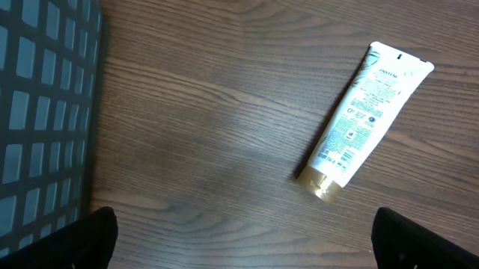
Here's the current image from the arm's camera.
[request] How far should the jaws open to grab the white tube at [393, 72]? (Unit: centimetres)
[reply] Around 6.1 centimetres
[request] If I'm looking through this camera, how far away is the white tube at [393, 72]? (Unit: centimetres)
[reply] Around 28.9 centimetres
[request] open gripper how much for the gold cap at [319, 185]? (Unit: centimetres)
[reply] Around 2.4 centimetres
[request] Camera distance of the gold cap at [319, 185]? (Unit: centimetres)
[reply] Around 27.0 centimetres
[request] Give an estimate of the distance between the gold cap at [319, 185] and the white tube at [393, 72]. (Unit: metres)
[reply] Around 0.164 metres
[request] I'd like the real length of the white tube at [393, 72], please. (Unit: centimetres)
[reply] Around 20.4 centimetres
